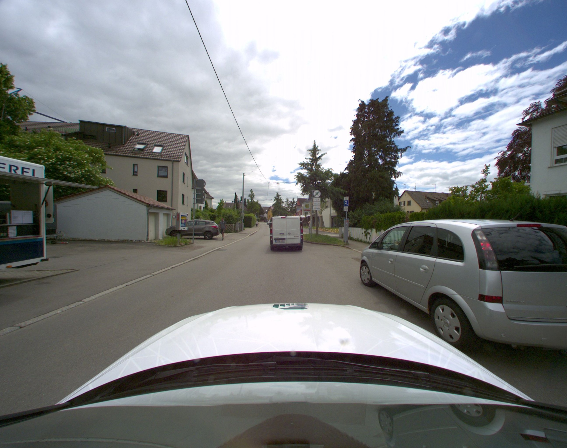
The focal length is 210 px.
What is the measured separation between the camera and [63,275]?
5601 millimetres

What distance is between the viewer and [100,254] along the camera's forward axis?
9099 mm

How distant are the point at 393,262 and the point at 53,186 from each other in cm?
823

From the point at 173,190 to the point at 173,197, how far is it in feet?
2.58

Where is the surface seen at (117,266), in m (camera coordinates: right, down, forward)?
(-5.45, 1.40, 6.81)

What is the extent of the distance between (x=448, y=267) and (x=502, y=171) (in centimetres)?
3540

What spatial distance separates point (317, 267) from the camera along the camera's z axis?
7.31m

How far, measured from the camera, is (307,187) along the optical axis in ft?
57.4

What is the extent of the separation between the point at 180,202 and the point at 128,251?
18.0 meters

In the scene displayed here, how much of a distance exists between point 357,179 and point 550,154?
39.2 ft

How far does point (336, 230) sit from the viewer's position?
37.3m

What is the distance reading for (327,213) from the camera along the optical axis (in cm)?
4881

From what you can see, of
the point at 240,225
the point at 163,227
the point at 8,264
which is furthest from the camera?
the point at 240,225

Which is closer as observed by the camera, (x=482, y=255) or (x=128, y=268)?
(x=482, y=255)

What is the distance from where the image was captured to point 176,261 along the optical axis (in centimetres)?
856

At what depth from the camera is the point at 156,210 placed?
15672 mm

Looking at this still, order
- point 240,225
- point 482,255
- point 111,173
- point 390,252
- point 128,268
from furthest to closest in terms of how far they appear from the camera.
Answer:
point 240,225, point 111,173, point 128,268, point 390,252, point 482,255

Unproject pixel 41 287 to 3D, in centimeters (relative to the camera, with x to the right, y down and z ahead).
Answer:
(-541, 141, 467)

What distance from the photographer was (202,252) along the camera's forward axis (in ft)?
36.1

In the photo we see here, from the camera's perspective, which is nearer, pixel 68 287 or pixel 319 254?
pixel 68 287

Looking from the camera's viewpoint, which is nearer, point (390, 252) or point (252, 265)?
point (390, 252)

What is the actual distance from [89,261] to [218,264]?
4.46 metres

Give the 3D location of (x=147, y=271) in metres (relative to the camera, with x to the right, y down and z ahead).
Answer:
(-4.35, 1.50, 6.60)
